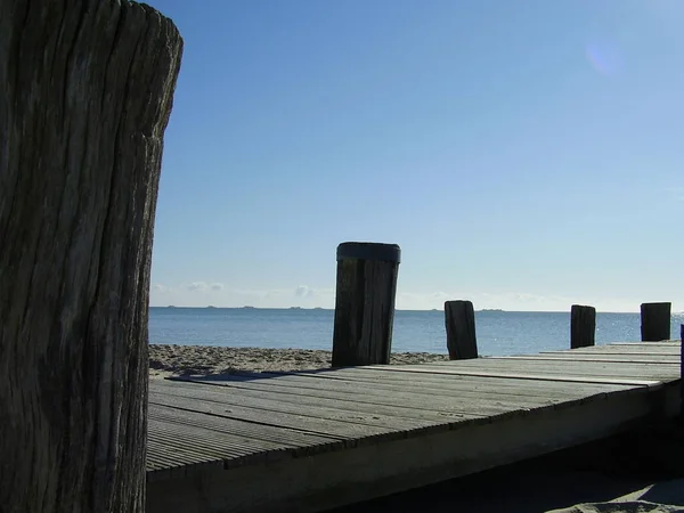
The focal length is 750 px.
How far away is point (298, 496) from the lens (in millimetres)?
2488

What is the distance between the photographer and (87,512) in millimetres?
1415

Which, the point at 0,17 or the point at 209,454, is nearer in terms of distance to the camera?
the point at 0,17

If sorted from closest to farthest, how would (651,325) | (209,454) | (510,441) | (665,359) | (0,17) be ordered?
(0,17)
(209,454)
(510,441)
(665,359)
(651,325)

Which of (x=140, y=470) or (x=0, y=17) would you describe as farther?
(x=140, y=470)

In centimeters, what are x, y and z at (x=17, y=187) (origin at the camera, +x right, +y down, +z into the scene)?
(-55, -12, 127)

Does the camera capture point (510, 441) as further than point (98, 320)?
Yes

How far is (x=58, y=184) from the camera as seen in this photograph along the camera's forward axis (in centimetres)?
131

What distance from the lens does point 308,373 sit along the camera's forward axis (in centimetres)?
492

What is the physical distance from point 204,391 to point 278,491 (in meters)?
1.55

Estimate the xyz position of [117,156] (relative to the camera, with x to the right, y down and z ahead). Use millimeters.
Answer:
(-423, -188, 1416)

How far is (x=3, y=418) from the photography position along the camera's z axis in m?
1.31

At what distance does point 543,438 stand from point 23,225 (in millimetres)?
2823

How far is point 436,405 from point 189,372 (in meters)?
10.6

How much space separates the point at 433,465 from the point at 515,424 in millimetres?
577

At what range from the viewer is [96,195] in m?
1.37

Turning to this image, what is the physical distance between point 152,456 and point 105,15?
1.30 m

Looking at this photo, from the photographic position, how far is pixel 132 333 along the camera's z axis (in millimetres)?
1487

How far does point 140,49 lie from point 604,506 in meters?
3.01

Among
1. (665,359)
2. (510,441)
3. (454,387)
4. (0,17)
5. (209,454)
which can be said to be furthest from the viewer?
(665,359)

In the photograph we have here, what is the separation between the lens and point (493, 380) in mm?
4496

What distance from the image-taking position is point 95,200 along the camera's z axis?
137cm

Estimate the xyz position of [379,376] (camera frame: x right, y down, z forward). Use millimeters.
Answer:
(230, 745, 4645)
